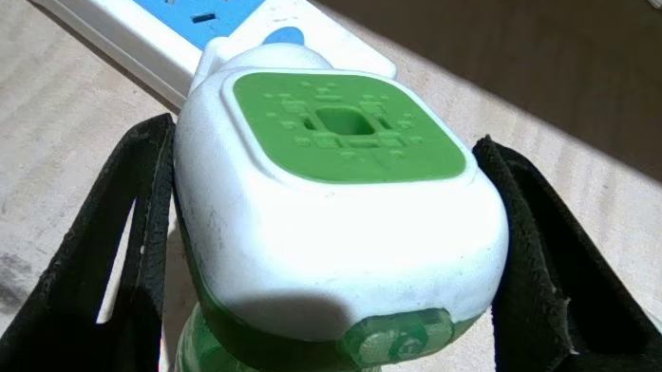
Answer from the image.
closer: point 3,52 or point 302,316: point 302,316
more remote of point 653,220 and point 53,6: point 653,220
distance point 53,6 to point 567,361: 198 millimetres
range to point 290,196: 86 millimetres
